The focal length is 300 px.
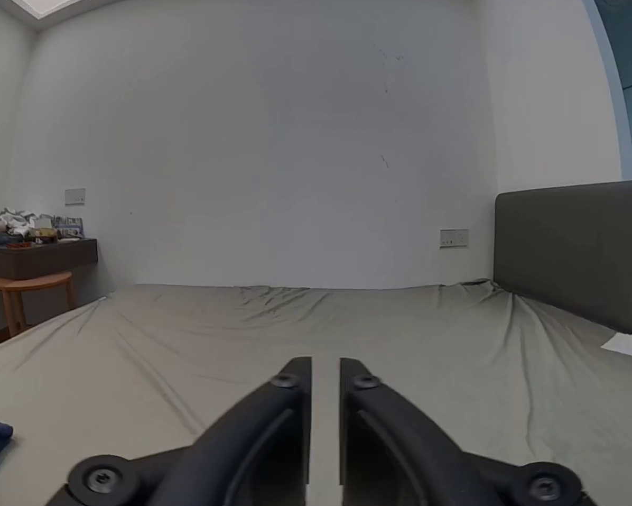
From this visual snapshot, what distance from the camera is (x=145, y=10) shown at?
1275 mm

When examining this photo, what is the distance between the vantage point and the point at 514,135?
1.268 metres

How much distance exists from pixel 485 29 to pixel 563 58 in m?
0.737

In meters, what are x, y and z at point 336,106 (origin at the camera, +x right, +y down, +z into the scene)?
(0.100, -0.745, 1.410)

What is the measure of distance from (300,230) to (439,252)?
74.5cm

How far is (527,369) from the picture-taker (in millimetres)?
605

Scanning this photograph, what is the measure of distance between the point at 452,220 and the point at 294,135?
0.943 metres

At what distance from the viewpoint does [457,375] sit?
641 millimetres

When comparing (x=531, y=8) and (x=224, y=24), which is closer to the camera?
(x=531, y=8)

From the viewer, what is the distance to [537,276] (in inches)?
43.81

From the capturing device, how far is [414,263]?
4.992ft

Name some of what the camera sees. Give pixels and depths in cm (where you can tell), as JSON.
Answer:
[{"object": "cluttered wall shelf", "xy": [20, 260]}, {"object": "bed", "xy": [203, 346], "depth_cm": 82.2}]

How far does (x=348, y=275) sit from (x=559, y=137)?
1.212 meters

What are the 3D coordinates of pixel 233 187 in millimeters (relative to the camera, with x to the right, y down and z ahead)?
(-416, -323, 1447)

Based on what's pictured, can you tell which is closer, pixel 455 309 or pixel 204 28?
pixel 455 309

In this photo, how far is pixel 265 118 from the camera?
1406 millimetres

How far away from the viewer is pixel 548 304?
3.400 ft
